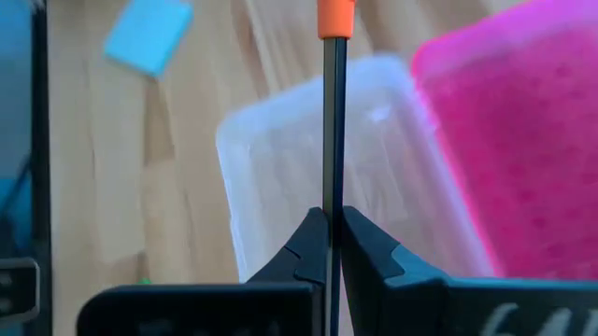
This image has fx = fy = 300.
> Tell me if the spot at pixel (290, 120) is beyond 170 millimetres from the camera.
Yep.
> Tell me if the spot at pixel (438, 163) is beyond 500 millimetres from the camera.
Nope.
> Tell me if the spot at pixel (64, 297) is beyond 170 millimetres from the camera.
Yep.
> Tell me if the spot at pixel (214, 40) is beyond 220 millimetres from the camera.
Yep.
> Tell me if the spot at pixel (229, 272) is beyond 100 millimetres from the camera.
Yep.
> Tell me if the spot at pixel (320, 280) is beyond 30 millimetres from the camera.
Yep.
